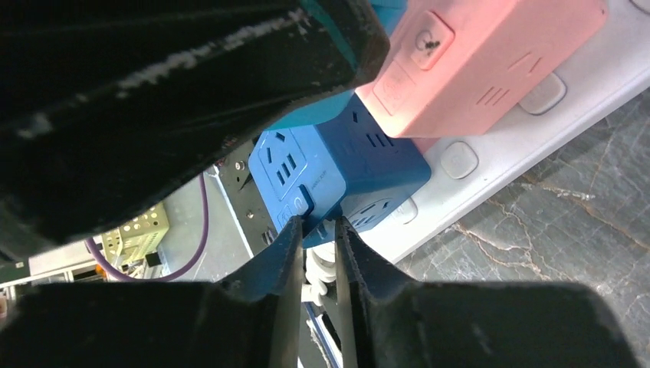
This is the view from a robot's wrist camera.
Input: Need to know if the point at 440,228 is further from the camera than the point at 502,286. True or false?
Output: true
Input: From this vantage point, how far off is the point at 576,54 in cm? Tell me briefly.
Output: The camera is separated from the point at 576,54 by 11 cm.
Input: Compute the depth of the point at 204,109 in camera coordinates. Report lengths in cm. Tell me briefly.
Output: The point at 204,109 sits 6 cm from the camera.
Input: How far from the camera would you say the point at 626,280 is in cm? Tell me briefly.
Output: The point at 626,280 appears at a camera distance of 14 cm.
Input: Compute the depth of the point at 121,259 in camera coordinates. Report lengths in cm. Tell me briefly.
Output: Looking through the camera, the point at 121,259 is about 63 cm away.
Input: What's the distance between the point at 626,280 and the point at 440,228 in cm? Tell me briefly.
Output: The straight-line distance between the point at 626,280 and the point at 440,228 is 8 cm.
